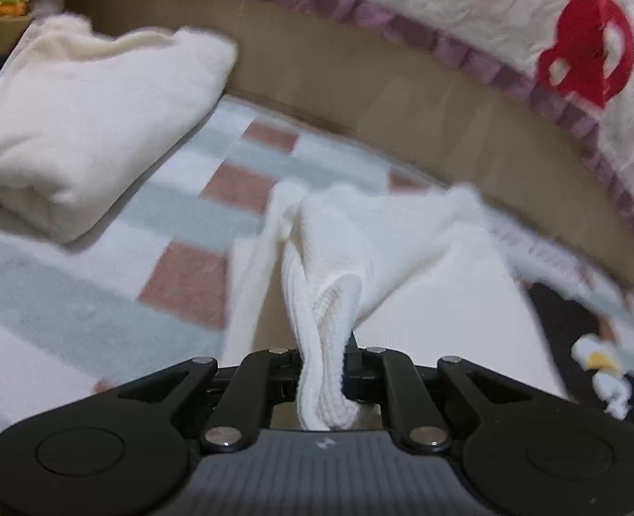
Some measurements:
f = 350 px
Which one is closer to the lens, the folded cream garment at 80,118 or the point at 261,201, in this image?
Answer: Looks like the folded cream garment at 80,118.
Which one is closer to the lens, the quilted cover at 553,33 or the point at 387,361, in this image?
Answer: Looks like the point at 387,361.
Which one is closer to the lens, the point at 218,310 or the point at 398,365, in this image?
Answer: Looks like the point at 398,365.
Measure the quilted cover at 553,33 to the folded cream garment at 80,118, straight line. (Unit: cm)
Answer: I get 60.9 cm.
